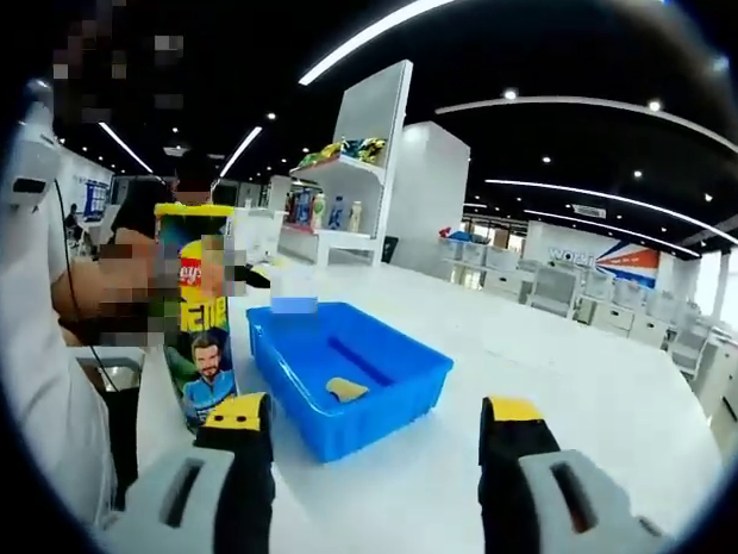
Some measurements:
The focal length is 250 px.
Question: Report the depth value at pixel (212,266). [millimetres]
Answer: 152

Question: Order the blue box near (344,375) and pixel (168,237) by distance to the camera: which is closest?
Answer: pixel (168,237)

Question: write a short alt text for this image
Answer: A robot gripper's view of a blue plastic bin and a Lay's chip package on a white table.

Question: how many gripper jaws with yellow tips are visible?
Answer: Two

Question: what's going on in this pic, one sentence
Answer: A two-jaw gripper faces a white table holding a blue bin with a small tan item inside, next to a person and a tall yellow-topped snack package, with shelves and desks in a large room behind.

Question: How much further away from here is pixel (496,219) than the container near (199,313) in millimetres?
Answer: 4871

